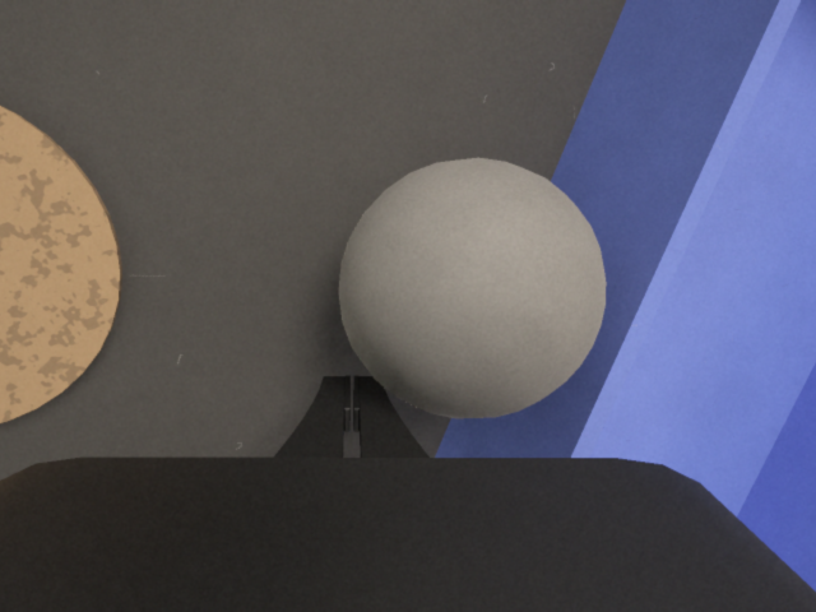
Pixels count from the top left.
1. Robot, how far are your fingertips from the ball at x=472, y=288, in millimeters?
68 millimeters
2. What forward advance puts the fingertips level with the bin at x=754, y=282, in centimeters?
5.7 centimeters
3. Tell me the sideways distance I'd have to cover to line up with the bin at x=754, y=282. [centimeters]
right 17.1 centimeters
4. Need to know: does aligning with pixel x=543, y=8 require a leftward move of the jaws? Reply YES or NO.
NO
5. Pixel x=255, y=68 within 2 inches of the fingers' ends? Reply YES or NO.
NO
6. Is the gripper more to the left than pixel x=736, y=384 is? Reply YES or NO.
YES
